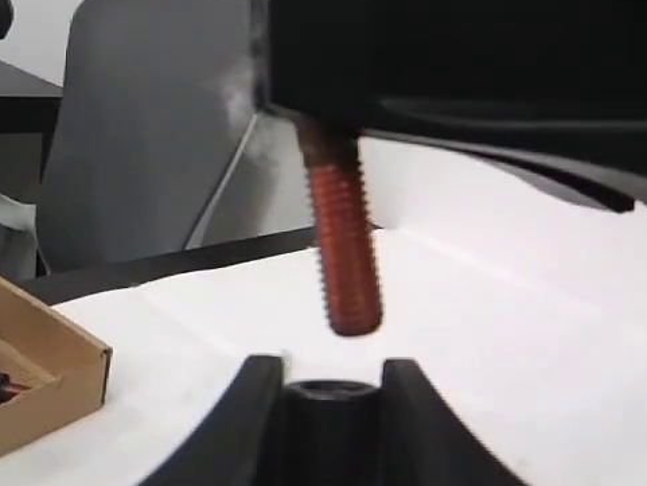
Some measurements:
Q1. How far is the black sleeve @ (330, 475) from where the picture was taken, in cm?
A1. 10.1 centimetres.

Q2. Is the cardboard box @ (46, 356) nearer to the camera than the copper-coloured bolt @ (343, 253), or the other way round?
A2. The copper-coloured bolt.

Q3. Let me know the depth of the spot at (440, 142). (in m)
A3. 0.086 metres.

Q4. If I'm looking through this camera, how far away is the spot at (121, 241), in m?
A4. 1.008 metres.

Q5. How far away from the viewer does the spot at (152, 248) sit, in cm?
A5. 95.5 centimetres.

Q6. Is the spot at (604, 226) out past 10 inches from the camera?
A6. Yes.

